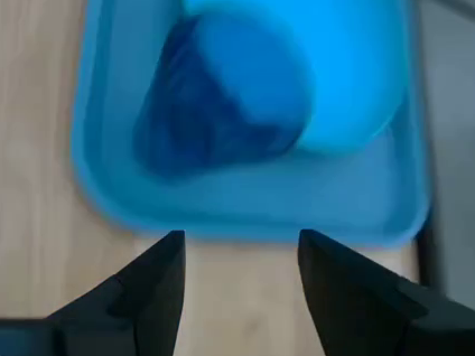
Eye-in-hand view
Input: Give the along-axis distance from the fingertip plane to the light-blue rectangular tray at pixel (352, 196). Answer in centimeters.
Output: about 24.1cm
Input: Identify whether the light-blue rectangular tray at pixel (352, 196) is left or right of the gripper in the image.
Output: right
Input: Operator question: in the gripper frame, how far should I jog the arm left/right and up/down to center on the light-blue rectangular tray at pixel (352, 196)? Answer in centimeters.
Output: right: 13.7cm, down: 8.7cm
